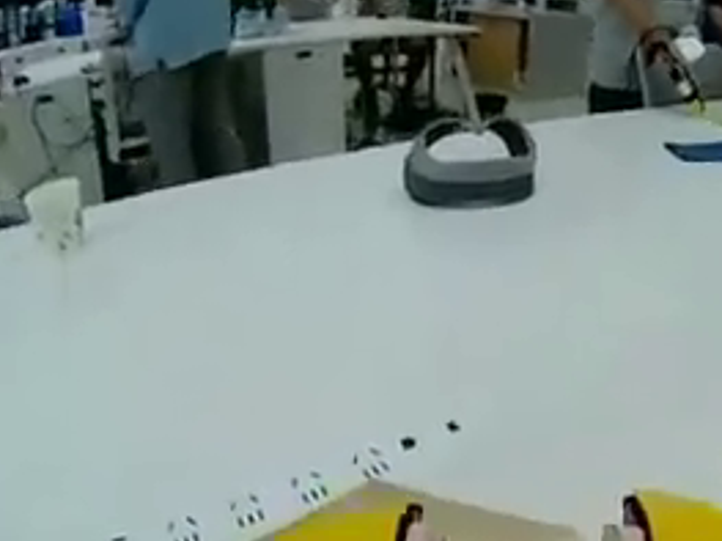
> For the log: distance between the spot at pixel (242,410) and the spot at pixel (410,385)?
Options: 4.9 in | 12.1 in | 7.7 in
4.9 in
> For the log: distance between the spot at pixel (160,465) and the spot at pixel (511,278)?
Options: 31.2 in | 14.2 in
14.2 in
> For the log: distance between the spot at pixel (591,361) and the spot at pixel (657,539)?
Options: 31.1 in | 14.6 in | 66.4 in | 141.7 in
14.6 in
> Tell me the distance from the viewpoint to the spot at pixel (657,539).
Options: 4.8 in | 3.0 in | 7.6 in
3.0 in
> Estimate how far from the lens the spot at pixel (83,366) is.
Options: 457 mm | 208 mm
457 mm
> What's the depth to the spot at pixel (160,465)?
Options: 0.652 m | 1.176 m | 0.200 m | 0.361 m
0.361 m
